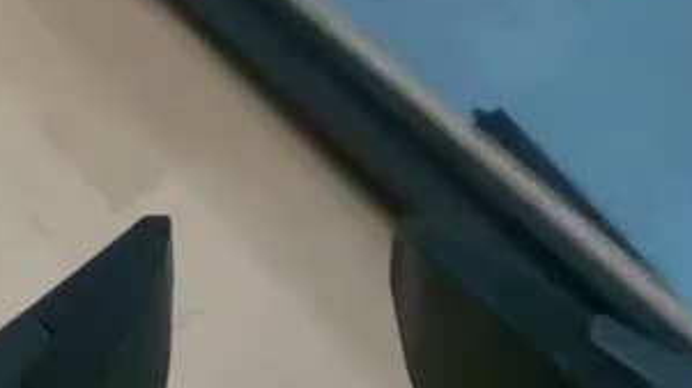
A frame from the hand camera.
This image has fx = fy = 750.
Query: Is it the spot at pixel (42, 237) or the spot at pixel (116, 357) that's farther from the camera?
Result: The spot at pixel (42, 237).
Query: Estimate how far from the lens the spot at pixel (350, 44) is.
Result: Approximately 205 mm.
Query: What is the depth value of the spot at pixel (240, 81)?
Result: Roughly 210 mm.
